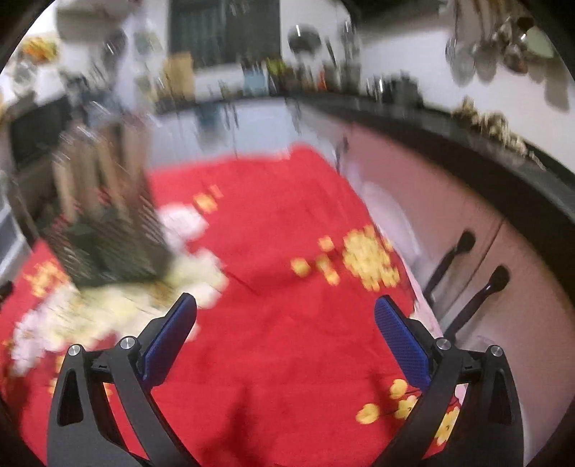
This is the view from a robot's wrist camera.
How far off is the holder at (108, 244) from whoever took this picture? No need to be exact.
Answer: 8in
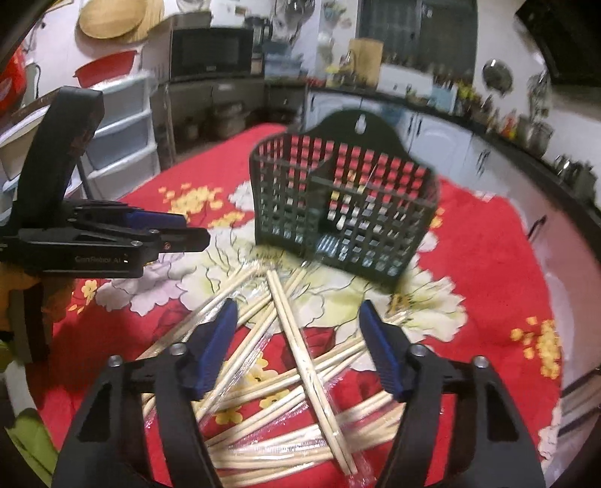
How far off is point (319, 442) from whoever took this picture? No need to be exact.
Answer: 5in
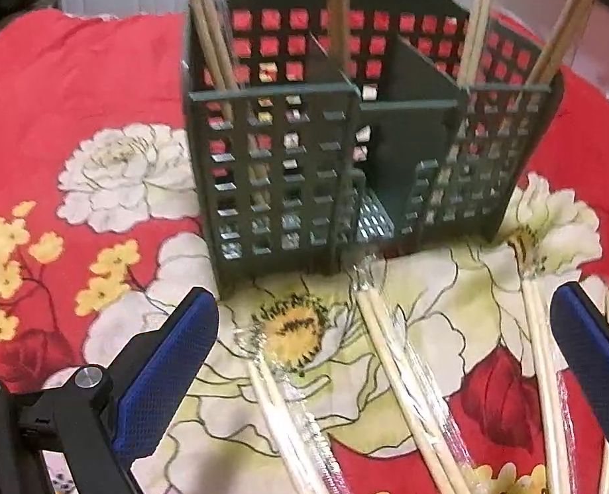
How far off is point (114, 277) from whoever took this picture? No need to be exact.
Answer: 8in
